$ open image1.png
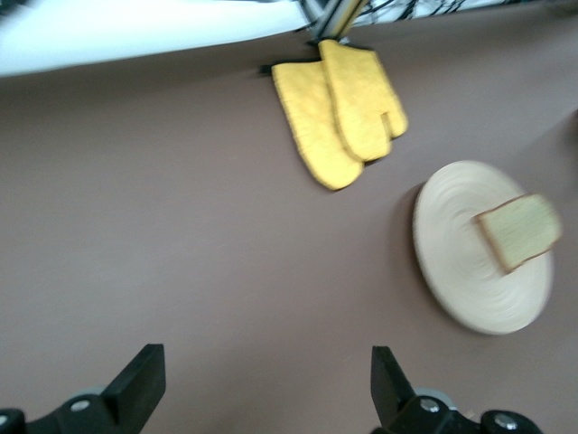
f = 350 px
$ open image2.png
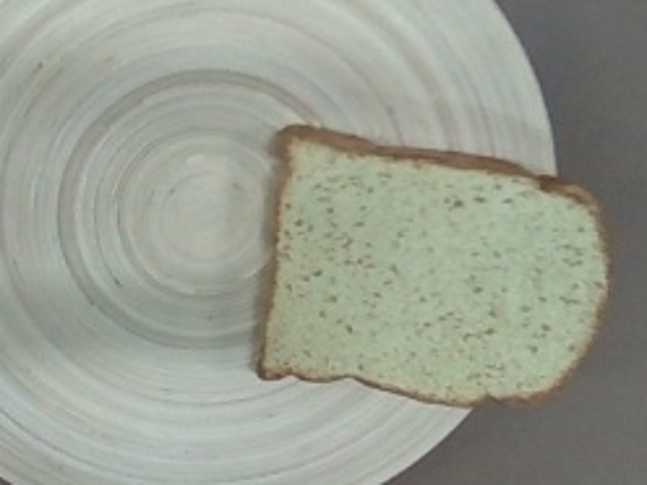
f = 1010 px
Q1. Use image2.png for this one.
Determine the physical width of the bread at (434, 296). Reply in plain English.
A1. The bread at (434, 296) is roughly 14.1 cm across.

